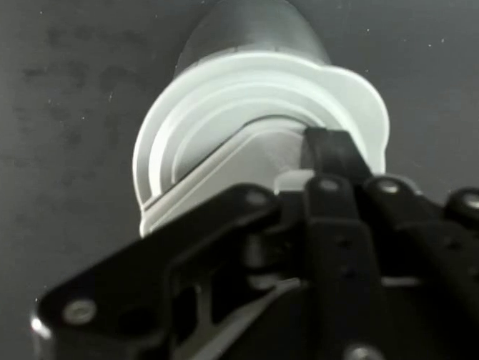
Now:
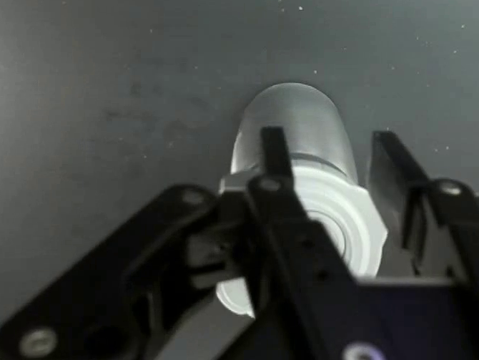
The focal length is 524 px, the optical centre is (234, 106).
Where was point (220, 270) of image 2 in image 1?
on the gripper
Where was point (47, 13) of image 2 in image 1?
out of view
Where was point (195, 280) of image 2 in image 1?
on the gripper
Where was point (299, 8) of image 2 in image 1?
out of view
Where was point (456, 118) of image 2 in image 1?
[447, 3]
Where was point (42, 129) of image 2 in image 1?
out of view
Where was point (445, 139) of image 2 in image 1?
[437, 31]
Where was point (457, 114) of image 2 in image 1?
out of view
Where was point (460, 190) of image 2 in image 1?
on the gripper
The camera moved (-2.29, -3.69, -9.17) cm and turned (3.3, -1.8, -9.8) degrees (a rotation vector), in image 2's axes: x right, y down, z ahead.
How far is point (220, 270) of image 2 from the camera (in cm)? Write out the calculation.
Match in image 1: it moves with the camera, so can't triangulate
Depth by eye ~ 12.1 cm
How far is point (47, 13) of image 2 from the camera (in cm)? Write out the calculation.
Match in image 1: out of view, so can't triangulate
Depth by eye ~ 50.4 cm
